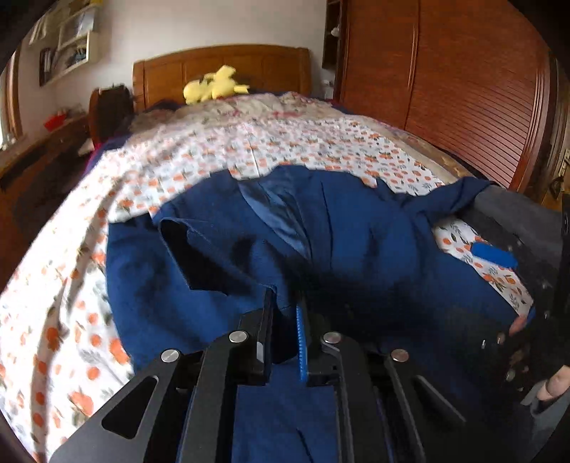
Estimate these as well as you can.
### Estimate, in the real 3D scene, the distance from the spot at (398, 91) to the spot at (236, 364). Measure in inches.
approx 53.6 in

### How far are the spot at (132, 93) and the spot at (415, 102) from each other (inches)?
Looks like 76.9 in.

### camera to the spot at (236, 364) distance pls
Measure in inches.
It's about 2.5 in away.

